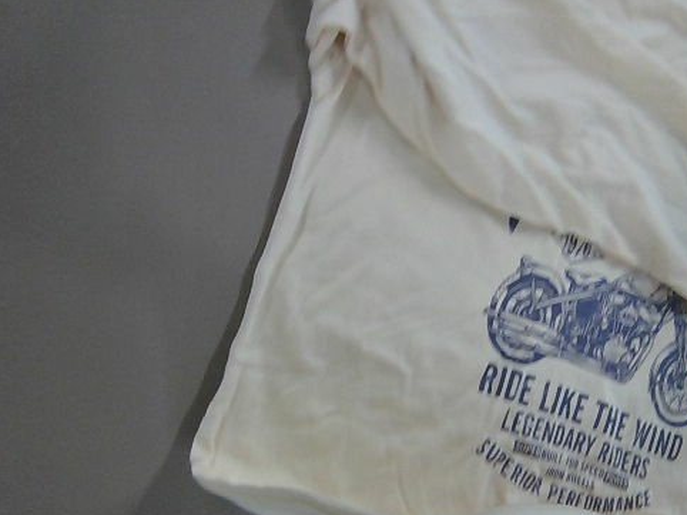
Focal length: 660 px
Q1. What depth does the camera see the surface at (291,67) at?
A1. Close to 12.9 in.

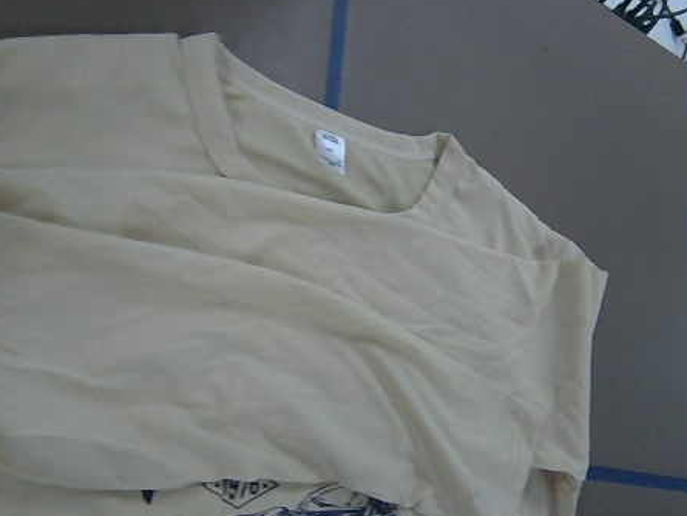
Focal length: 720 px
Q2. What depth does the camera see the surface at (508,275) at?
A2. Close to 19.1 in.

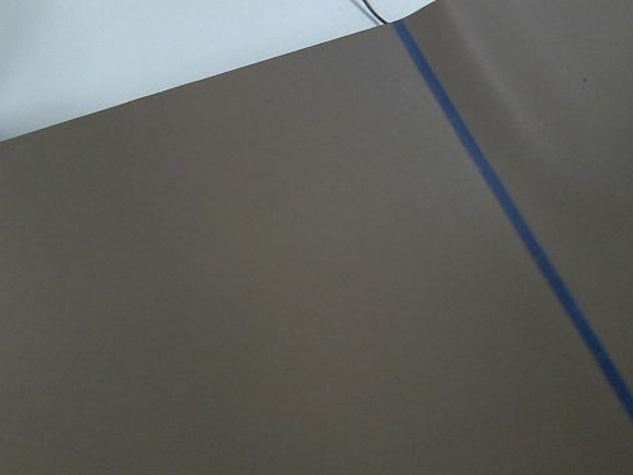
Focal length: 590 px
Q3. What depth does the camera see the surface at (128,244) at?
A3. Close to 16.7 in.

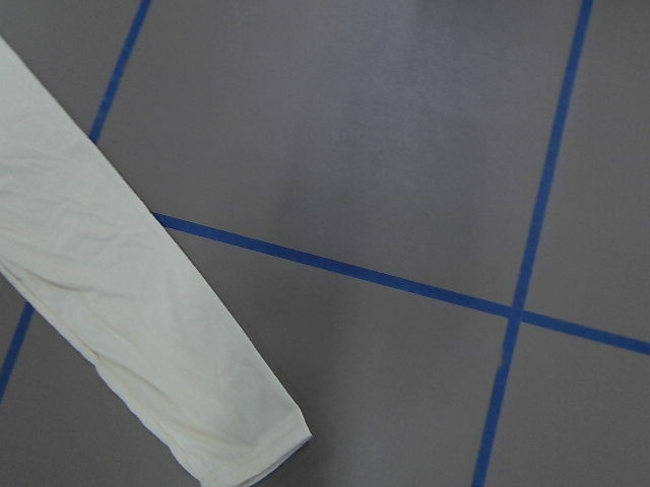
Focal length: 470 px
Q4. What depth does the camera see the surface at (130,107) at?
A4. Close to 17.0 in.

